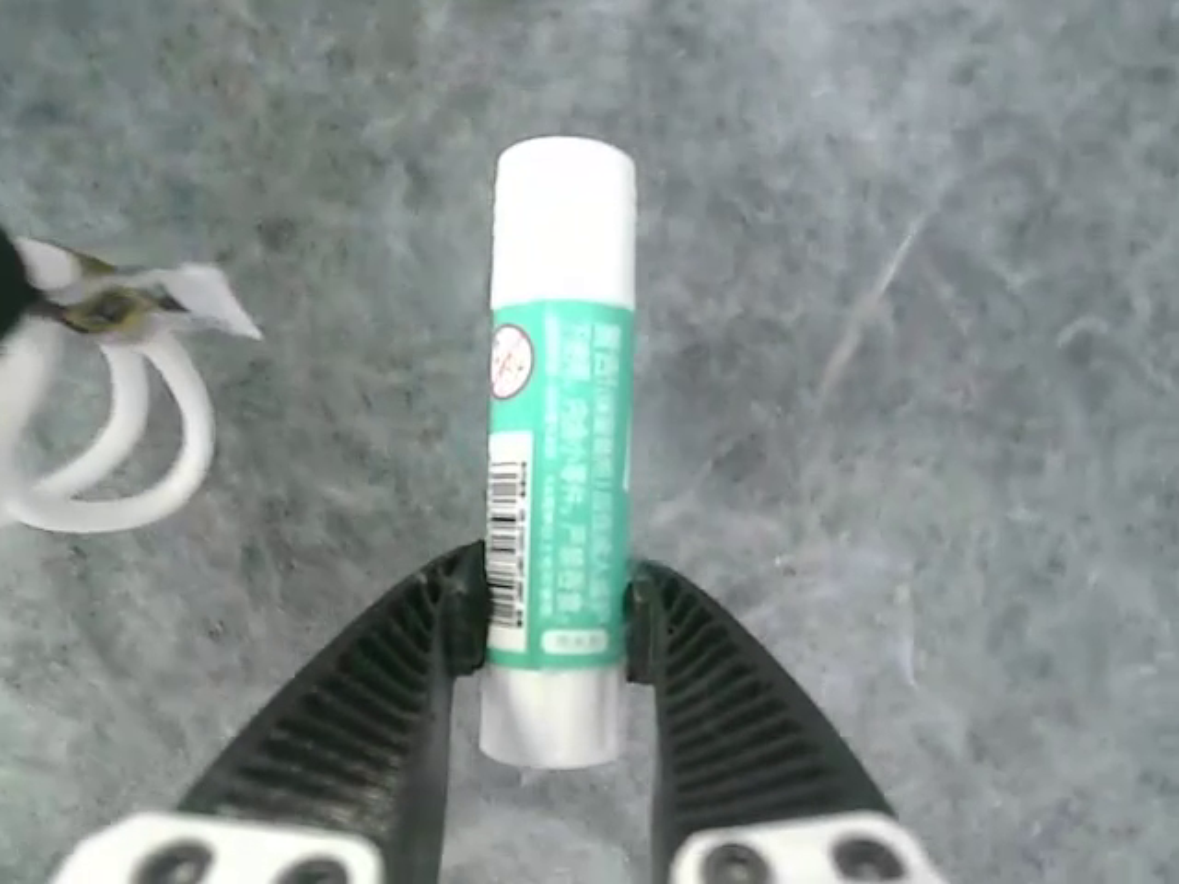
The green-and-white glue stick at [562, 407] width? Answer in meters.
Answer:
about 0.02 meters
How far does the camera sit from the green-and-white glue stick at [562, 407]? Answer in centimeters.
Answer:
about 12 centimeters
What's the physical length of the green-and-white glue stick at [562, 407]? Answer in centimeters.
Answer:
about 9 centimeters
